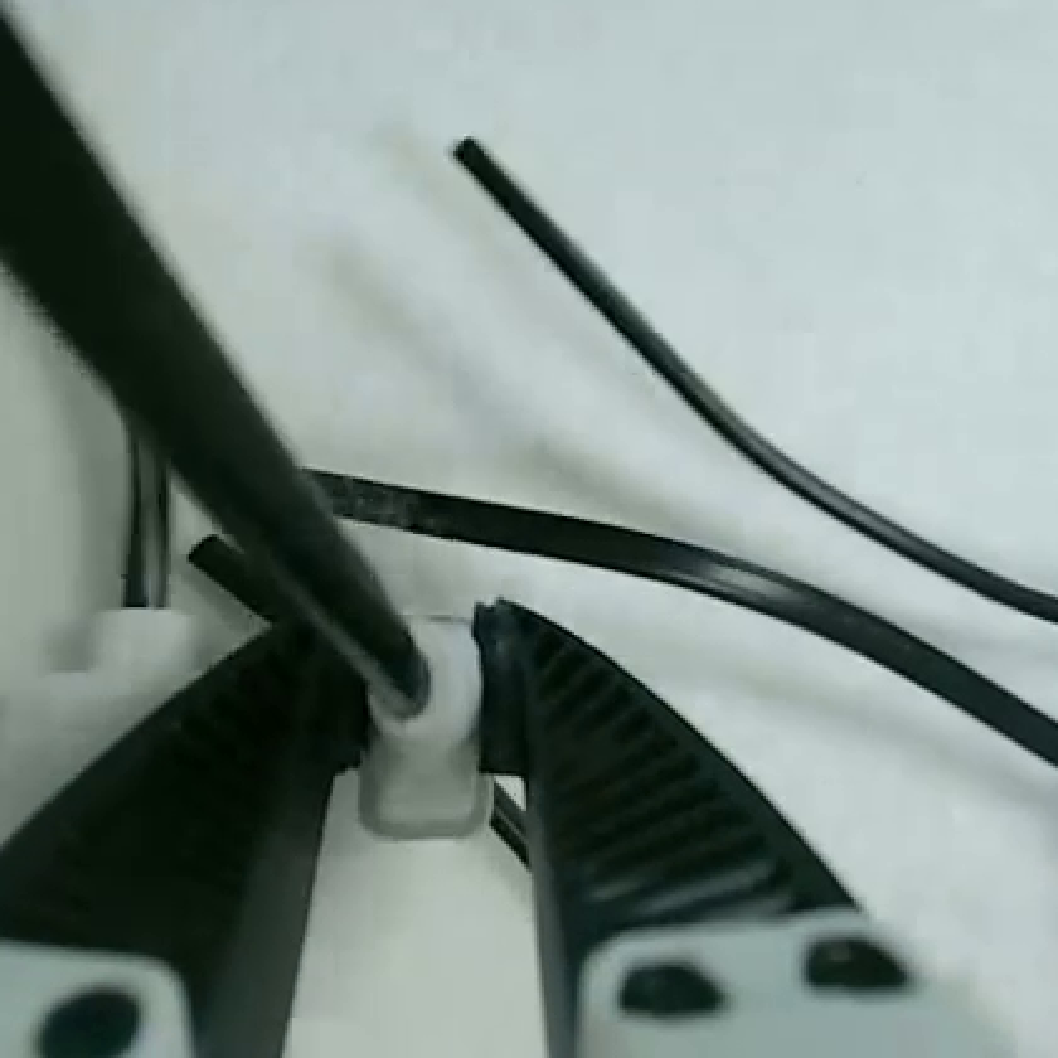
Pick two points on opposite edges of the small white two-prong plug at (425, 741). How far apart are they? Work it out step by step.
Actual size ≈ 2.5 cm
Edge pixels: (425, 615), (425, 840)
Size in pixels = 840 - 615 = 225 px
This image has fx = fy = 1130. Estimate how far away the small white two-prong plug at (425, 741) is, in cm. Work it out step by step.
Distance = focal length × actual size / size in pixels = 1130 × 2.5 / 225 = 12.6 cm
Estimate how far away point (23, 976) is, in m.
0.07
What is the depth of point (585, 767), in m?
0.10
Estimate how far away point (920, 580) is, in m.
0.15
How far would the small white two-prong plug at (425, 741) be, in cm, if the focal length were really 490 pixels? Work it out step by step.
Distance = focal length × actual size / size in pixels = 490 × 2.5 / 225 = 5.4 cm
